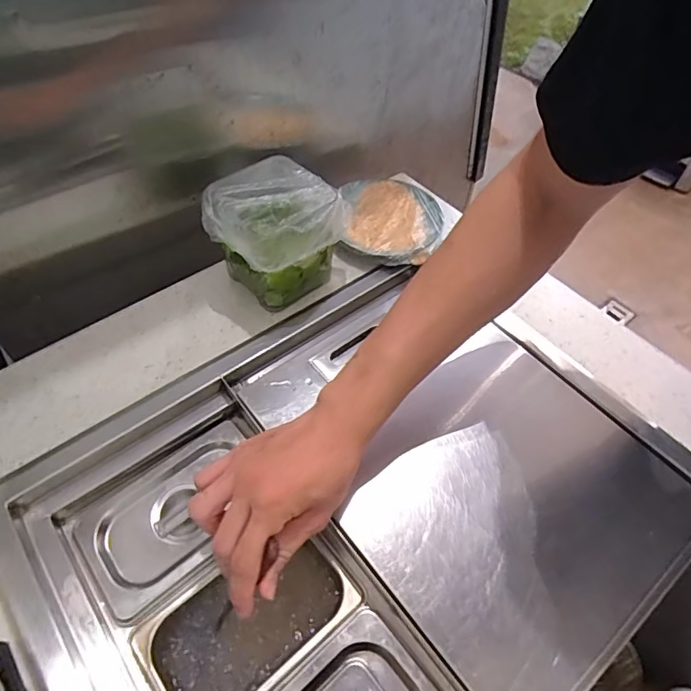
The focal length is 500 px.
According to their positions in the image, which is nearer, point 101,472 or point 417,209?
point 101,472

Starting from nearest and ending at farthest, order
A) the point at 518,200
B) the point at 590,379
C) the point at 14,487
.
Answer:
the point at 518,200, the point at 14,487, the point at 590,379

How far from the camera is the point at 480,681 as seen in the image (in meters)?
0.359

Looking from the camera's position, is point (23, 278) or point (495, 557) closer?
point (495, 557)

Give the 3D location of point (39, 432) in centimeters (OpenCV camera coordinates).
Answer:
(-27.7, 7.9, 45.5)

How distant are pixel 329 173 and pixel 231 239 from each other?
0.328 meters

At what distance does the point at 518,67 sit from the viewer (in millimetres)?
2232

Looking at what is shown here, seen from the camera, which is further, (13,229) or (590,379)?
(13,229)

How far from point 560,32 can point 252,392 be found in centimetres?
266.4

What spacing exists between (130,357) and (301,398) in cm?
18.2

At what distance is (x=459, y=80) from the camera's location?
73.3cm

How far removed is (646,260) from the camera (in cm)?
156.3

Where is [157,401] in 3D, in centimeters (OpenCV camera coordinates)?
(-18.0, 5.3, 48.2)

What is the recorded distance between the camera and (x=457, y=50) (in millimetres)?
690

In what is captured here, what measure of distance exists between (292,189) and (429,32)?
1.066 ft

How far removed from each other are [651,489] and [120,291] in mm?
635

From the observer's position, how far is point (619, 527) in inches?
16.78

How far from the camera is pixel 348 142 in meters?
0.721

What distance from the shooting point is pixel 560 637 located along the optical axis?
1.234 ft

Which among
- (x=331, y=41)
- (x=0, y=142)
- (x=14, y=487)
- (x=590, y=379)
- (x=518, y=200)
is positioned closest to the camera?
(x=518, y=200)

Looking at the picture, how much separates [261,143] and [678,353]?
1474 mm

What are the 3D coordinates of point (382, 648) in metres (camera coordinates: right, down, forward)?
(0.029, 0.236, 0.393)

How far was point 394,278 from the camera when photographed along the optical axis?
591 mm
